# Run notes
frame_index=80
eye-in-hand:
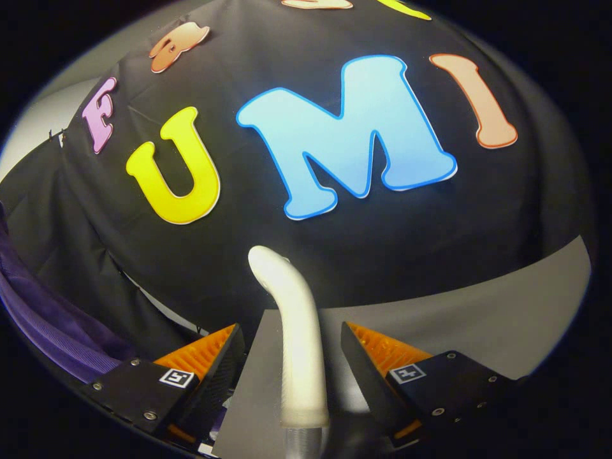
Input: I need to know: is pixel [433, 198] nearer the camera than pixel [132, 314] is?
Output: yes
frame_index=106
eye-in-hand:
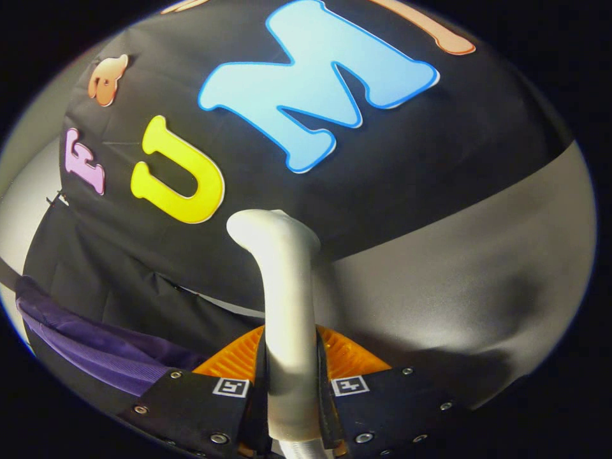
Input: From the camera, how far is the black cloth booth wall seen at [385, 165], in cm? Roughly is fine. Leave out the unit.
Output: 35
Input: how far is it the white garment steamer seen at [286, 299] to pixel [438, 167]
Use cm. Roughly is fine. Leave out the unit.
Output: 37
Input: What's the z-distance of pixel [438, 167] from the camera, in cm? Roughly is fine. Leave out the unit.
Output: 32
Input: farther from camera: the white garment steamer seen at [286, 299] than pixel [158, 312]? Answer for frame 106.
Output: no
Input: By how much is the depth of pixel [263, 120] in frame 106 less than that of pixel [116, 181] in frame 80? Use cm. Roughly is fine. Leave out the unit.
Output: 11
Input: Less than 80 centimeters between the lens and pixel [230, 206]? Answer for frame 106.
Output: yes
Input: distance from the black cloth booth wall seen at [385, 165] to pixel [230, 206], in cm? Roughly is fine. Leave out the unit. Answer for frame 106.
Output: 36
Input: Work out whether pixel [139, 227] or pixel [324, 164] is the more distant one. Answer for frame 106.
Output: pixel [139, 227]
